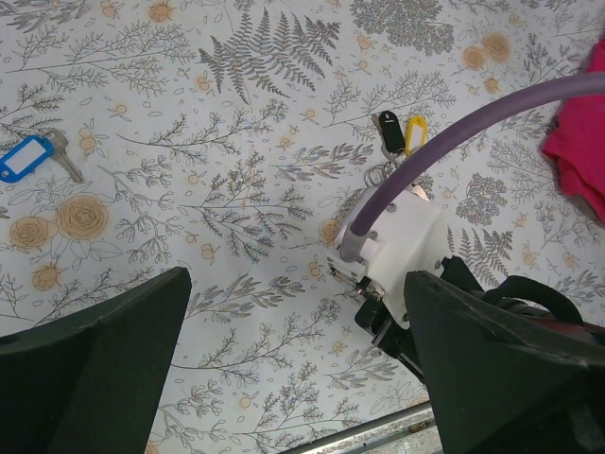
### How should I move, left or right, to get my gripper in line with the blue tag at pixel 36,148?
Left.

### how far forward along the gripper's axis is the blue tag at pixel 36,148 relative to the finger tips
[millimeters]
Approximately 167 mm.

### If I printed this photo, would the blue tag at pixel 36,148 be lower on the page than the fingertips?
No.

